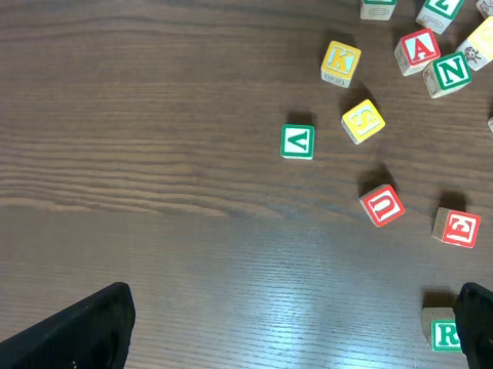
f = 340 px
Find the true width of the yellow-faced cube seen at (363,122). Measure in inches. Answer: 1.3 inches
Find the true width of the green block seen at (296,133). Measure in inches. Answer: 1.2 inches
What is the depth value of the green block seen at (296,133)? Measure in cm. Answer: 31.7 centimeters
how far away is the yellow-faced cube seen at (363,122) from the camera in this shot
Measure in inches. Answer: 12.3 inches
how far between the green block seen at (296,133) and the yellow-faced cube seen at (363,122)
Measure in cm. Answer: 6.3 centimeters
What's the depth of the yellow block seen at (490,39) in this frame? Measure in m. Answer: 0.300 meters
